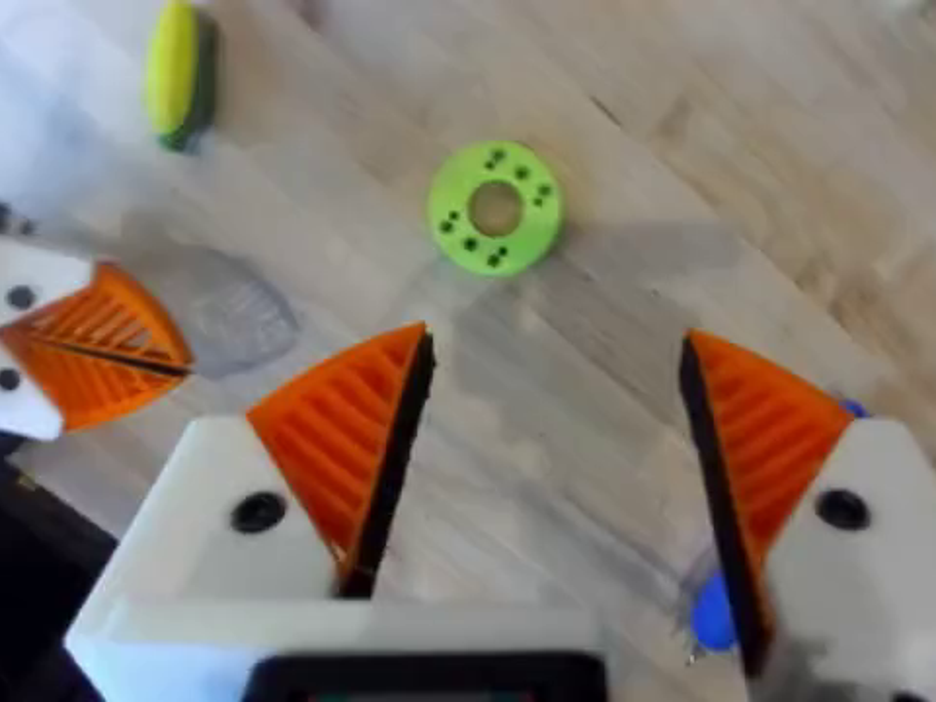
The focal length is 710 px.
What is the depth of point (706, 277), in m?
0.508
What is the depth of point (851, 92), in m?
0.499
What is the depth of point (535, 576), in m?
0.529
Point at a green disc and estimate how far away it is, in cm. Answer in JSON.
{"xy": [494, 162], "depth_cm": 47.1}
